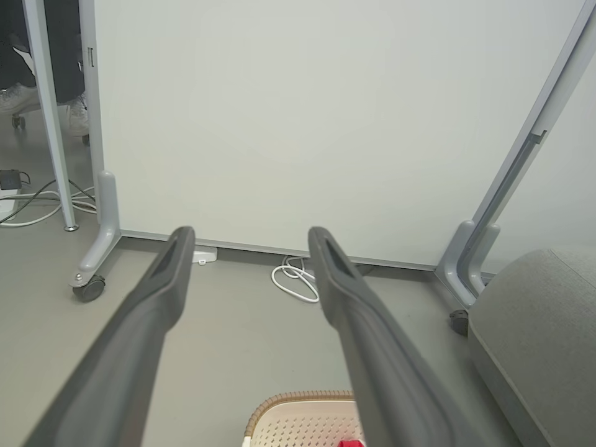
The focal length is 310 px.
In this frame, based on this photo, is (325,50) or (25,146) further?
(25,146)

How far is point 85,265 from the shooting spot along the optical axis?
0.622 meters

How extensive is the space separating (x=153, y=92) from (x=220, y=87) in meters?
0.143

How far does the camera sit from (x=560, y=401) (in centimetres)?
47.9

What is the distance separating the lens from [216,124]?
64.6 cm

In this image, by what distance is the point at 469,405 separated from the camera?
2.122 ft

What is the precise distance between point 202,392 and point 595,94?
1.047 m

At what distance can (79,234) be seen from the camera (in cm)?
81.4

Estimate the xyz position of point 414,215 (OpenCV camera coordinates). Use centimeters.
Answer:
(30.4, -2.1, 83.7)

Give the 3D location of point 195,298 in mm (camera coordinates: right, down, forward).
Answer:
(-249, 184, 718)

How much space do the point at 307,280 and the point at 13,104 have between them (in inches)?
65.93

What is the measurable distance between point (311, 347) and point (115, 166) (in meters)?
0.615

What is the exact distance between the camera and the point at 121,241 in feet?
2.714

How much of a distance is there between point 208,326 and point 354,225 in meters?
0.446

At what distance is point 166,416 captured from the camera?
48.5cm

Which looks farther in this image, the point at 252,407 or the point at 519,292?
the point at 519,292

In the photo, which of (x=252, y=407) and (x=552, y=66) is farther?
(x=552, y=66)

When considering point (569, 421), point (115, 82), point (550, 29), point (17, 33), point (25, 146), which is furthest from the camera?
point (25, 146)

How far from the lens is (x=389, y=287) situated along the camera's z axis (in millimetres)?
929

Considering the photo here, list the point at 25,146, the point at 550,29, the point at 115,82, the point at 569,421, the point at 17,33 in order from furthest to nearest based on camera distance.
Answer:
the point at 25,146 > the point at 17,33 > the point at 550,29 > the point at 115,82 > the point at 569,421

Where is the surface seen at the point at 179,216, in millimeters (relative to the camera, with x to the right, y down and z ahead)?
(-305, -18, 752)

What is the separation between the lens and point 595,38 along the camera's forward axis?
65.3cm

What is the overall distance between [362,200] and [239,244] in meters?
0.341
